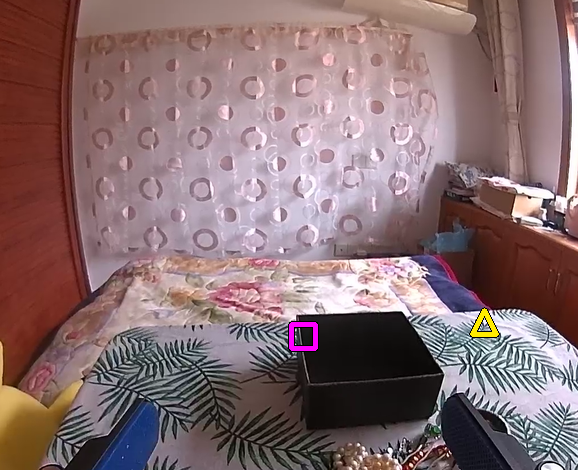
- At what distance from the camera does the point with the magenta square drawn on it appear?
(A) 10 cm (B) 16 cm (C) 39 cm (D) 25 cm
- C
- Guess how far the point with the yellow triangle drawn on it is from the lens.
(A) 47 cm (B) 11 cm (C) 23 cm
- A
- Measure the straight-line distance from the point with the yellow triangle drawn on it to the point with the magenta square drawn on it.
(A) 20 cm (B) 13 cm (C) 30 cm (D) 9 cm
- C
